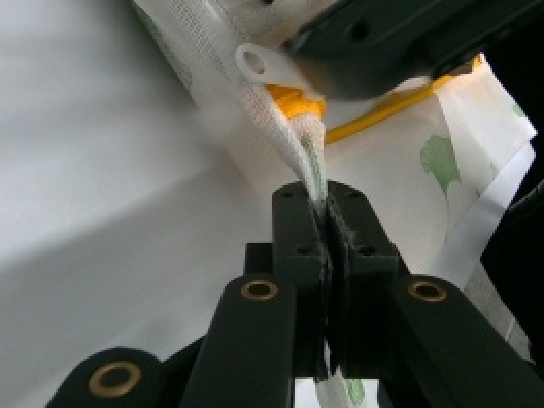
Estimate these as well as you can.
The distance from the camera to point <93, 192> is 12 cm.
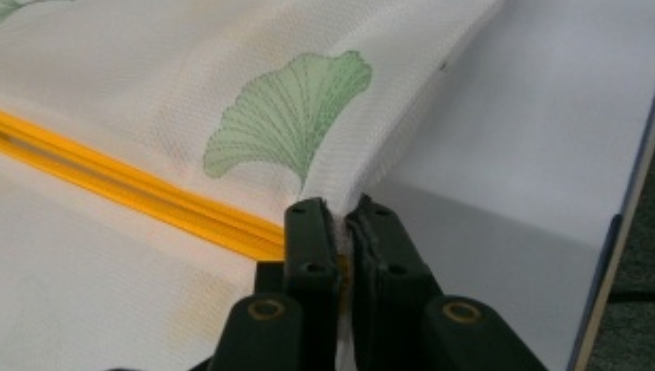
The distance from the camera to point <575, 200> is 11 cm.
